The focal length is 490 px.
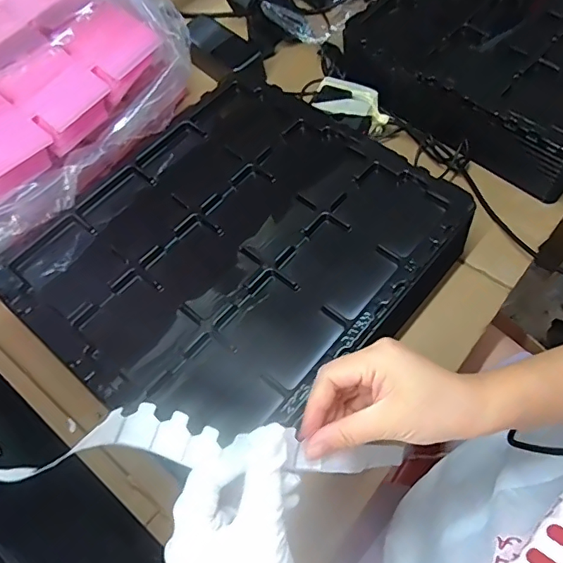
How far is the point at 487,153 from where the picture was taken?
0.58m

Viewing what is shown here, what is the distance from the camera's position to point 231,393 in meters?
0.43

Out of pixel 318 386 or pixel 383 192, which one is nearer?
pixel 318 386

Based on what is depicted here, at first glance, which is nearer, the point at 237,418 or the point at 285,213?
the point at 237,418

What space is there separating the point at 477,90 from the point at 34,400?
0.60 meters

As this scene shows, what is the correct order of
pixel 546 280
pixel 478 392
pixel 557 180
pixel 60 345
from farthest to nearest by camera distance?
pixel 546 280
pixel 557 180
pixel 60 345
pixel 478 392

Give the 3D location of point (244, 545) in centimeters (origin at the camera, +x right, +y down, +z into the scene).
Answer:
(-2.1, 15.6, 29.4)

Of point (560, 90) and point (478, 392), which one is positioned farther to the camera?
point (560, 90)

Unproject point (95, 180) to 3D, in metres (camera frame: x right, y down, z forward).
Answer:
(-0.195, -0.106, 0.544)

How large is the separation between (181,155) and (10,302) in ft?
0.79

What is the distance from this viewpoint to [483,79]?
55.8 centimetres

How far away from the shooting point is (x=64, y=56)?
1.862 feet

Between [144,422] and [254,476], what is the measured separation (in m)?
0.07

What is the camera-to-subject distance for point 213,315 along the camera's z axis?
0.47 m

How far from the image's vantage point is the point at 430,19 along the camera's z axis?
619 mm

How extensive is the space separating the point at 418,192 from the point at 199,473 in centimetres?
34.7

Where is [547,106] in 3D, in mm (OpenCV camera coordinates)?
(297, -196, 527)

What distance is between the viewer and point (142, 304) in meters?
0.49

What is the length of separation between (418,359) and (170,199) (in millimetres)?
334

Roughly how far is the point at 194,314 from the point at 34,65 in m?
0.33

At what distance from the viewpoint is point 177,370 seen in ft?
1.48

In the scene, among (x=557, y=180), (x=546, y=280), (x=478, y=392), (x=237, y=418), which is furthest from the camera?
(x=546, y=280)

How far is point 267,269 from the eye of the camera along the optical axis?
1.584 ft
